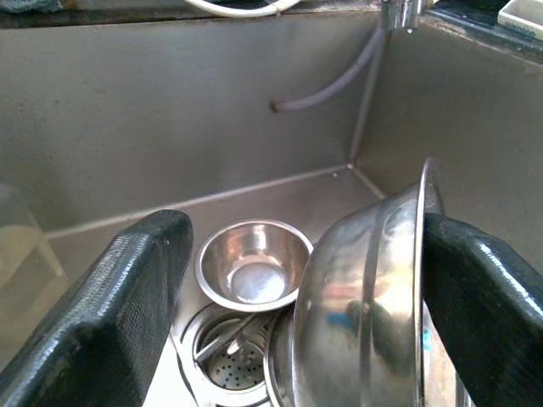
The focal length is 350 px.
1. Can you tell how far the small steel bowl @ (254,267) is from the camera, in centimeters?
Its depth is about 37.1 centimeters.
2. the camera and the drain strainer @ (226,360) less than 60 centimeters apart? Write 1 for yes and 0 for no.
1
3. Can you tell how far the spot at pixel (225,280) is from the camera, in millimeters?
The depth is 356 millimeters.
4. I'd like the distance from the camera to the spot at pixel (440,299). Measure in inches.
3.2 inches.
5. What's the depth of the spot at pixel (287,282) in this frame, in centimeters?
Its depth is about 35.6 centimeters.
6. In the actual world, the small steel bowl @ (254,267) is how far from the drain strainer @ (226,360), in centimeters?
Roughly 9.9 centimeters.
